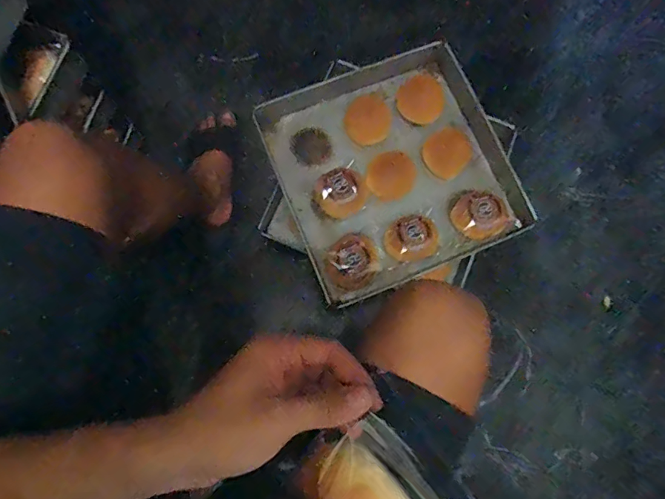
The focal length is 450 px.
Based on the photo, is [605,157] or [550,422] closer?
[550,422]

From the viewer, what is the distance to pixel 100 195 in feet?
2.74

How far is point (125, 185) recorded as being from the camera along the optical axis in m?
0.85

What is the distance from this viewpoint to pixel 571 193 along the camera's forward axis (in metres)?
0.99

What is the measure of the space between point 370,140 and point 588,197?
49.3 cm

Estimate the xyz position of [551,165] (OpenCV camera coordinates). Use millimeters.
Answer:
(502, -194, 1020)

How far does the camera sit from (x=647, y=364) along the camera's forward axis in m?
0.82

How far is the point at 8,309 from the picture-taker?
32.44 inches

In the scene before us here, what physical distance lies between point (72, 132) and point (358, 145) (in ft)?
1.71

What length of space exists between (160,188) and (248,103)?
0.824ft

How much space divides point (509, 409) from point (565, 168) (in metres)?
0.55

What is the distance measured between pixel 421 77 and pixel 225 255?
1.850 feet

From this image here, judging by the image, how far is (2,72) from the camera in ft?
1.79

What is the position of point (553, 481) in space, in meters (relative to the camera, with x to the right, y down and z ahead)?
(0.404, 0.423, 0.812)

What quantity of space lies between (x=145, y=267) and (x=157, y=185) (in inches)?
6.57

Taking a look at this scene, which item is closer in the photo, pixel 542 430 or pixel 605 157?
pixel 542 430

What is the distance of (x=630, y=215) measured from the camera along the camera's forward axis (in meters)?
0.91

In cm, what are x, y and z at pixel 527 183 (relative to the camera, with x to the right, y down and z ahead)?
(45.9, -15.4, 104.7)

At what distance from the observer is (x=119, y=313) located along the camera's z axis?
0.90 meters

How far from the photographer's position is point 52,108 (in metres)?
0.67
